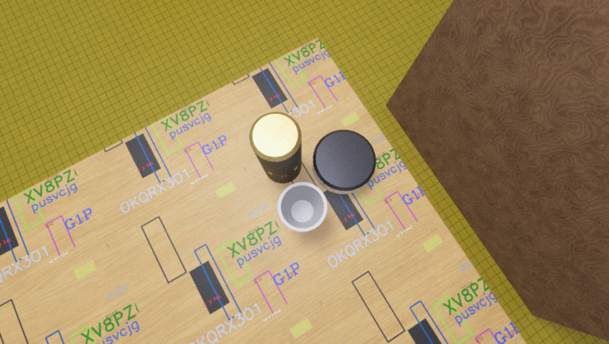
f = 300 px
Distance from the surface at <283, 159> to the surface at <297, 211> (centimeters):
13.3 centimetres
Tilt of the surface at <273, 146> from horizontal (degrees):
0 degrees
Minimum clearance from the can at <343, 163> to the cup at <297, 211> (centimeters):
2.0 centimetres
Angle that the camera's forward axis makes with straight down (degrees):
12 degrees
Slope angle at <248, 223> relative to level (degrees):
0 degrees
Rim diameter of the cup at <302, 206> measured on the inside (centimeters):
5.1 centimetres
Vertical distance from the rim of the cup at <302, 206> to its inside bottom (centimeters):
6.2 centimetres
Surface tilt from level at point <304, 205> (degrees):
1 degree
